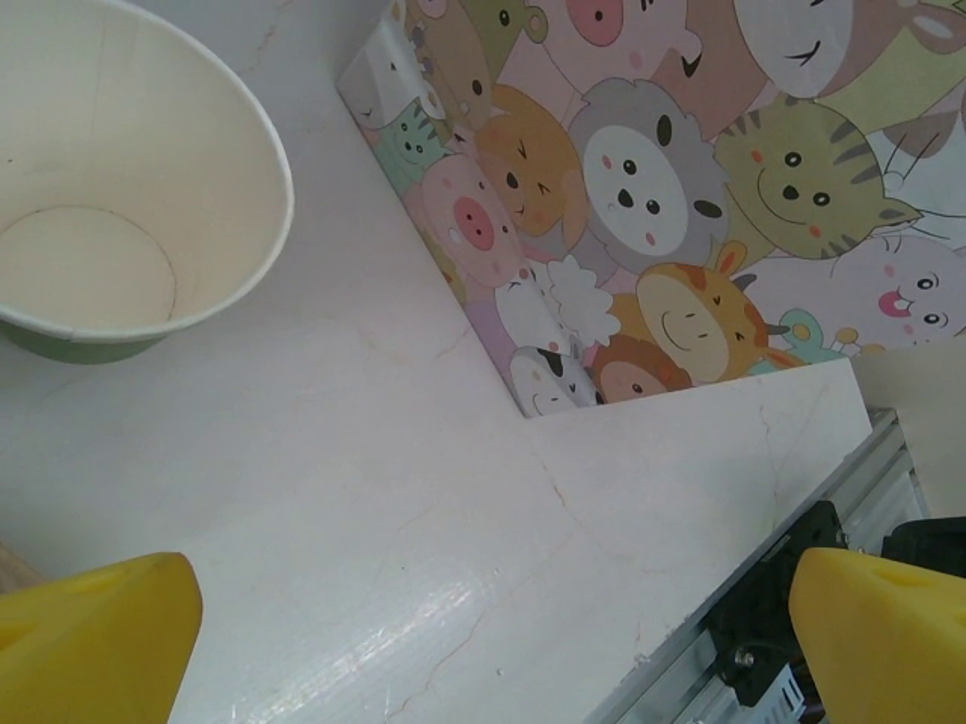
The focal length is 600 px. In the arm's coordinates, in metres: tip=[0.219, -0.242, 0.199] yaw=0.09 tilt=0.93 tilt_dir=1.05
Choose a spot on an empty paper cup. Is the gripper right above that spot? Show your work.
Empty paper cup: pixel (106, 227)
Going straight down, the gripper lands at: (216, 550)
Gap right in the image ≈ -0.056 m
Gap up in the image ≈ 0.124 m
Image right, in the arm's axes = (cos(yaw), sin(yaw)) = (cos(0.09), sin(0.09)) = (0.996, 0.090)
Image up, in the arm's axes = (-sin(yaw), cos(yaw)) = (-0.090, 0.996)
Move = gap right · image right + gap up · image up = -0.056 · (0.996, 0.090) + 0.124 · (-0.090, 0.996) = (-0.067, 0.118) m
New position = tip + move = (0.219, -0.242) + (-0.067, 0.118) = (0.152, -0.124) m
Length of the move = √((-0.067)² + 0.118²) = 0.136 m
Lined up (within 0.02 m)? 0.136 ≥ 0.02, so no
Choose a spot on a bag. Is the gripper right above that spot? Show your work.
Bag: pixel (664, 211)
Going straight down, the gripper lands at: (216, 550)
Gap right in the image ≈ 0.109 m
Gap up in the image ≈ 0.118 m
Image right, in the arm's axes = (cos(yaw), sin(yaw)) = (cos(0.09), sin(0.09)) = (0.996, 0.090)
Image up, in the arm's axes = (-sin(yaw), cos(yaw)) = (-0.090, 0.996)
Move = gap right · image right + gap up · image up = 0.109 · (0.996, 0.090) + 0.118 · (-0.090, 0.996) = (0.098, 0.127) m
New position = tip + move = (0.219, -0.242) + (0.098, 0.127) = (0.317, -0.115) m
Length of the move = √(0.098² + 0.127²) = 0.160 m
Lined up (within 0.02 m)? 0.160 ≥ 0.02, so no
